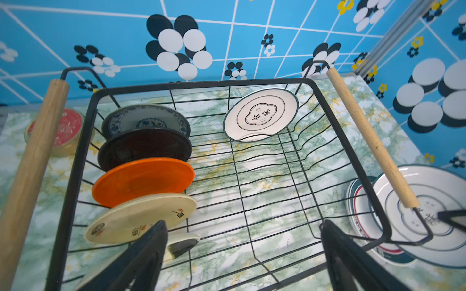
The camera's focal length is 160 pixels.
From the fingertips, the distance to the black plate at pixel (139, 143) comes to twenty-seven centimetres.
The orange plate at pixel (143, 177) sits twenty-four centimetres from the gripper's fingertips.
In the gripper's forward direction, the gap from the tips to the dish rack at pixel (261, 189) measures twenty-three centimetres.
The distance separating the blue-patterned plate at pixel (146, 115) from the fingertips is thirty centimetres.
